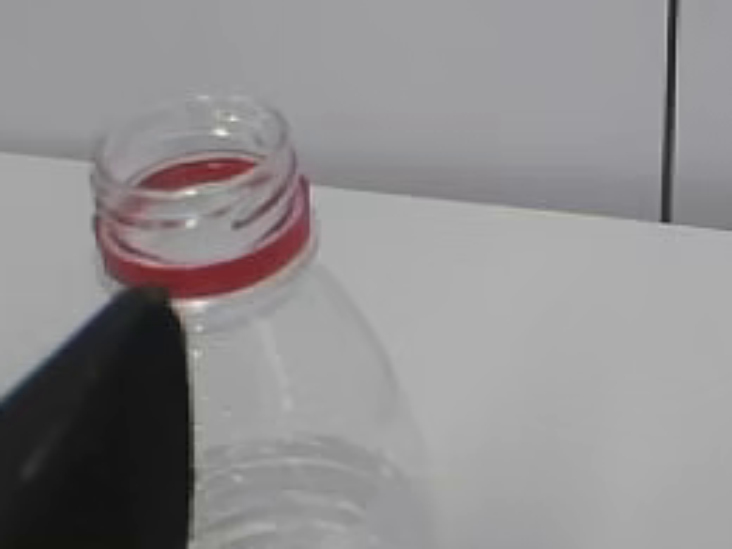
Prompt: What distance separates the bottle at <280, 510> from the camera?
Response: 23.0 cm

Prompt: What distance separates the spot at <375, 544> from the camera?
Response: 24.1 cm

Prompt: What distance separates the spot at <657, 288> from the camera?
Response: 53.1 cm

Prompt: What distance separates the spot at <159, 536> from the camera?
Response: 11.4 cm

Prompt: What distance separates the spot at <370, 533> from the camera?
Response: 24.0 cm

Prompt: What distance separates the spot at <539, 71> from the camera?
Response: 55.3 cm

